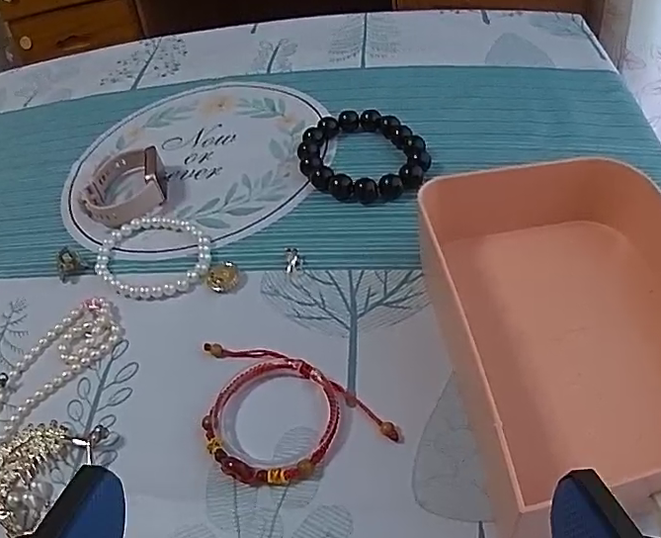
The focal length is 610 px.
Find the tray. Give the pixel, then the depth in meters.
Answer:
[599,333], 0.277 meters

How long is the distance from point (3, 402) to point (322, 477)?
0.186 m

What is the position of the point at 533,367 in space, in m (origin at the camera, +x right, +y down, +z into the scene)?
(0.095, 0.045, 0.269)

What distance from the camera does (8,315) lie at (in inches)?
13.47

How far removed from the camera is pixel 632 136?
1.282 feet

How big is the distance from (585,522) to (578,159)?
0.250m

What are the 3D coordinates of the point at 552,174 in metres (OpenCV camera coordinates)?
(0.118, -0.052, 0.305)

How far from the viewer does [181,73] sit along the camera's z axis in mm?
527

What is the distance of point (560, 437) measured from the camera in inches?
9.54

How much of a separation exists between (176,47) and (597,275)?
1.514 feet

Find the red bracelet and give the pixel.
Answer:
(278, 432)

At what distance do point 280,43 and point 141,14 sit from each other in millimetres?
703

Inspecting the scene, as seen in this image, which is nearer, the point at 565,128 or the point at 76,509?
the point at 76,509

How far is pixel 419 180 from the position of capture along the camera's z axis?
367 millimetres

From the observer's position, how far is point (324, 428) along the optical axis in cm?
26.5

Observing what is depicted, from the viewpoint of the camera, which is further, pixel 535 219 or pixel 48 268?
pixel 48 268

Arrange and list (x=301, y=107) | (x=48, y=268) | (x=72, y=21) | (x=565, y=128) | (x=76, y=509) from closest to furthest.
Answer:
1. (x=76, y=509)
2. (x=48, y=268)
3. (x=565, y=128)
4. (x=301, y=107)
5. (x=72, y=21)

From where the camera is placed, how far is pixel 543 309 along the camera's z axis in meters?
0.292

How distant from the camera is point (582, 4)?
36.29 inches
